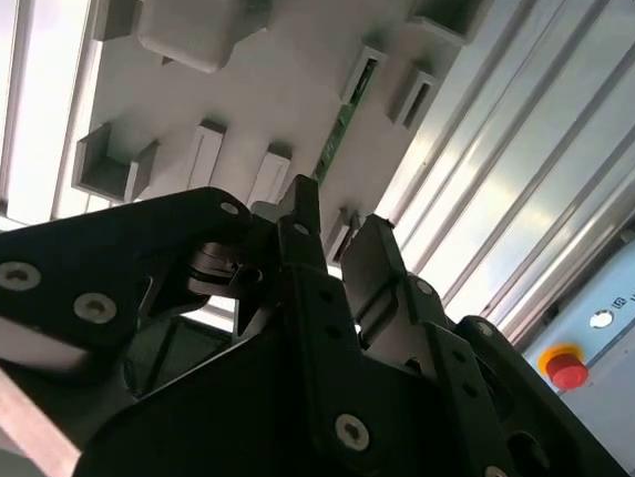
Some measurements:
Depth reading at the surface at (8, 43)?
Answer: 27.3 centimetres
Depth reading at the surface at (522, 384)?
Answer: 10.6 centimetres
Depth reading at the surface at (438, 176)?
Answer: 32.2 centimetres
